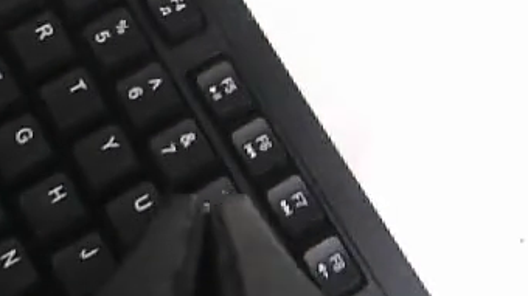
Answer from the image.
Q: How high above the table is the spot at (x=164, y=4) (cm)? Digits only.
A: 1.8
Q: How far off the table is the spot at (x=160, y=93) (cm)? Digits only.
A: 1.6
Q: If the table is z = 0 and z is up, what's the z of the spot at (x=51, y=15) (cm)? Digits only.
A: 1.8
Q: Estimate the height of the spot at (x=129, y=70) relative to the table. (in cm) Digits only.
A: 1.5
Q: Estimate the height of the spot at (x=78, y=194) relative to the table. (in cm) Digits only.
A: 1.5
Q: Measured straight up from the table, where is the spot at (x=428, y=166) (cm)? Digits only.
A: 0.0
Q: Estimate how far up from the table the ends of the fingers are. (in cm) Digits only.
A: 10.2
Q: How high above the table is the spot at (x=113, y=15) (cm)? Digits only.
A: 1.8
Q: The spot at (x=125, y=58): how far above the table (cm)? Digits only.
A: 1.7
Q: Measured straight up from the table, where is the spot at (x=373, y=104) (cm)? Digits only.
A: 0.0
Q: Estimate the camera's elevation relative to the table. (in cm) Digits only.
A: 22.7
